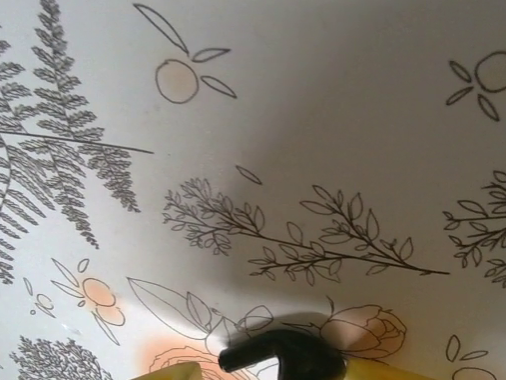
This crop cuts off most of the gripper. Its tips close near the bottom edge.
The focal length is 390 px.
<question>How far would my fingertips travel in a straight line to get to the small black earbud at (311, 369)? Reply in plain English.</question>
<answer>From the end effector fingertips to the small black earbud at (311, 369) it is 1.0 centimetres.</answer>
